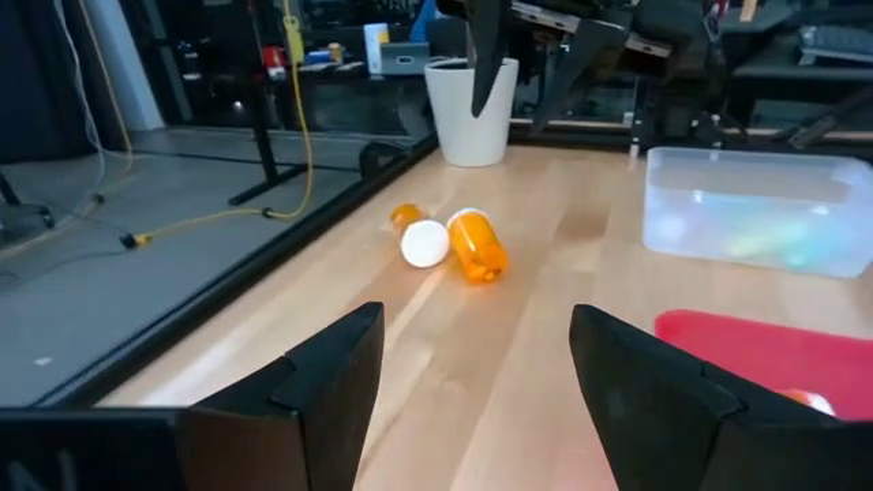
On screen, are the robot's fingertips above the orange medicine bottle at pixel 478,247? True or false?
False.
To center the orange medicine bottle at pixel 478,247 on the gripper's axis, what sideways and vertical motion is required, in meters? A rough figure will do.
Right by 0.02 m, down by 0.08 m.
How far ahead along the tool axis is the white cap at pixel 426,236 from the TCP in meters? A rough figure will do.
0.29 m.
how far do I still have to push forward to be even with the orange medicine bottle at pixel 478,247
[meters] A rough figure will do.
0.27 m.
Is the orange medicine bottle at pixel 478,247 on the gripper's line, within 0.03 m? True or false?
False.
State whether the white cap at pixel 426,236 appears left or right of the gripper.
Left.
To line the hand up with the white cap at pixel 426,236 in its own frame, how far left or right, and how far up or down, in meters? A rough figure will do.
Left by 0.02 m, down by 0.07 m.
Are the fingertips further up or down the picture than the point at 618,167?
Down.
